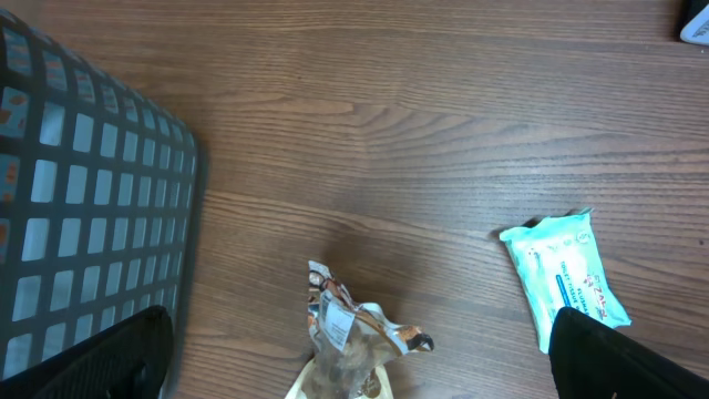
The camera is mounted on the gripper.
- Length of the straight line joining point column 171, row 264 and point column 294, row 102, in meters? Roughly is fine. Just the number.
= 0.22
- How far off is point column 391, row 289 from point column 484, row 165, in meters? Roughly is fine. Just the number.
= 0.16
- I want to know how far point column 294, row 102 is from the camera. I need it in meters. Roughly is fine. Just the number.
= 0.42
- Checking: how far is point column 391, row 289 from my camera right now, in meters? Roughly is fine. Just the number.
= 0.38
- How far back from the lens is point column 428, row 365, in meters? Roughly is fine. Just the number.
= 0.37
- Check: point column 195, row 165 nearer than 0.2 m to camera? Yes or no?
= No.
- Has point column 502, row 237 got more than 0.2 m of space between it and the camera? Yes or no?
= Yes.
